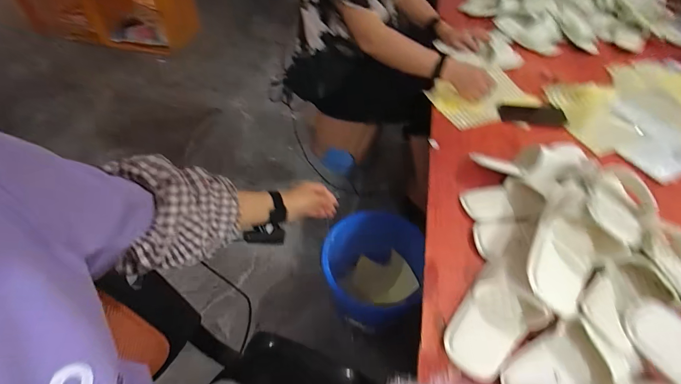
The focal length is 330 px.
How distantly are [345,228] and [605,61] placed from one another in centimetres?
100.5

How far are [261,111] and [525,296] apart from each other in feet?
4.79

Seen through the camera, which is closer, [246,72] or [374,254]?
[374,254]

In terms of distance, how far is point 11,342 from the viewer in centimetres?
17.3

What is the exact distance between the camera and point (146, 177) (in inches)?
13.21

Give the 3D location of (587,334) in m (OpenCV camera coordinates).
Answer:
(0.340, 0.196, 0.448)

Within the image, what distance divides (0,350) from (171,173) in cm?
20.2

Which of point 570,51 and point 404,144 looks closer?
point 570,51

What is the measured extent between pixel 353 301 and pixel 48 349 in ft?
2.40

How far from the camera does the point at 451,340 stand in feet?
1.54

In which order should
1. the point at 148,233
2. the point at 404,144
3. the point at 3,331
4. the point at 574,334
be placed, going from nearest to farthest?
1. the point at 3,331
2. the point at 148,233
3. the point at 574,334
4. the point at 404,144

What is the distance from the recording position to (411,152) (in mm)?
1515

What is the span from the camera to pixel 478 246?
0.58 m

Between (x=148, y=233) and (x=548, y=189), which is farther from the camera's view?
(x=548, y=189)

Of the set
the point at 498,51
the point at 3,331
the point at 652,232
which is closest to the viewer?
the point at 3,331

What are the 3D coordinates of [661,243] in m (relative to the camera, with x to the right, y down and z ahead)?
(0.511, 0.082, 0.517)

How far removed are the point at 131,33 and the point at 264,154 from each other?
1218mm

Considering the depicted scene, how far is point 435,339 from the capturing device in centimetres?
47.6

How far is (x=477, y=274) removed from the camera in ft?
1.74

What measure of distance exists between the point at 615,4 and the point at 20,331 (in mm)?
1709

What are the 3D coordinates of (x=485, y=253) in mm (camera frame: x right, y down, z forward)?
(252, 106, 563)

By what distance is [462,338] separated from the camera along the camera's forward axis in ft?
1.54

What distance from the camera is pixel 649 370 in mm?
416
